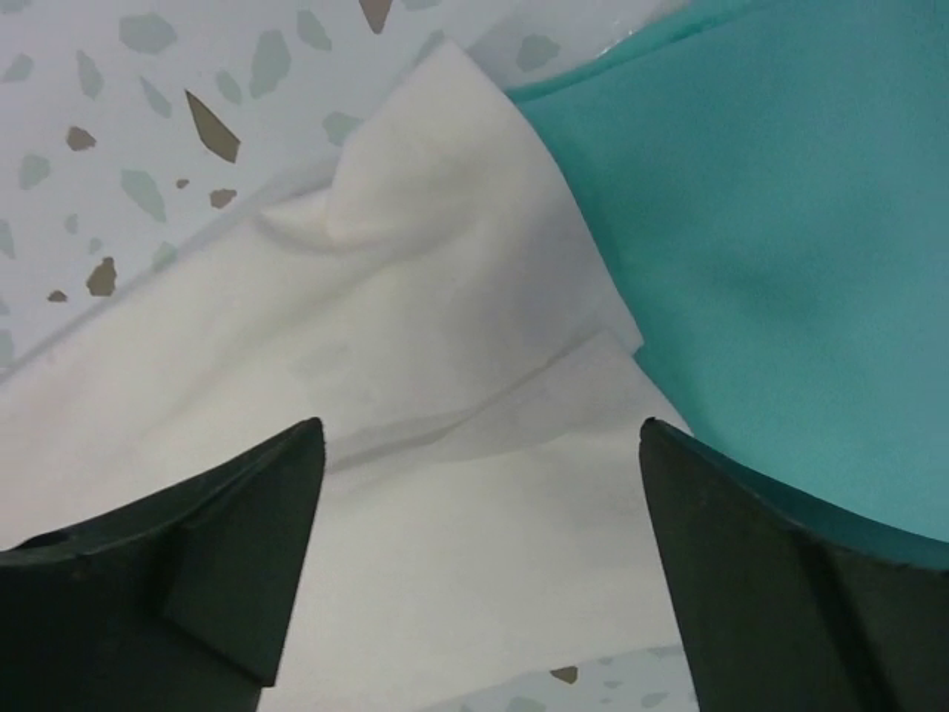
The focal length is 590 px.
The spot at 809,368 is 0.02 m above the table.
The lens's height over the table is 0.21 m.
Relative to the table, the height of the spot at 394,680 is 0.00 m.
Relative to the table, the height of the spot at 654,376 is 0.02 m.
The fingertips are 0.08 m off the table.
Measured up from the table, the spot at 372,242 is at 0.00 m.
